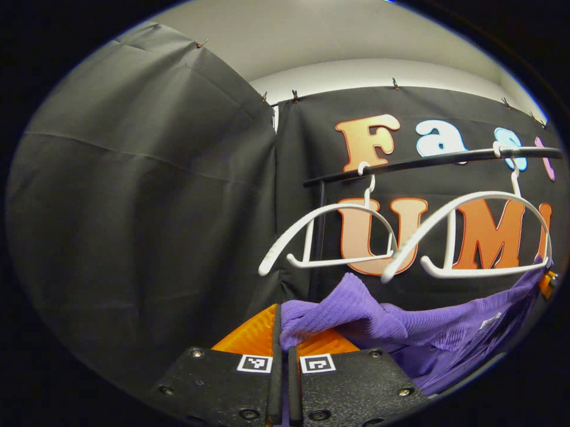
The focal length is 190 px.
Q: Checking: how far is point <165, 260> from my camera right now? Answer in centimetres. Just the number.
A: 38.5
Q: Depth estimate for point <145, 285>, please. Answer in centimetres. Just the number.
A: 31.7
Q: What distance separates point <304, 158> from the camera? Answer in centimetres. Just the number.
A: 84.5
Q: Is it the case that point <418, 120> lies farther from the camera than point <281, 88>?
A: No.
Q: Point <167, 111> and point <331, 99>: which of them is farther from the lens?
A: point <331, 99>
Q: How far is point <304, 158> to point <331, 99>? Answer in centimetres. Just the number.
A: 40.4
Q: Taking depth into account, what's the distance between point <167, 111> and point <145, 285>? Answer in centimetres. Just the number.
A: 52.1
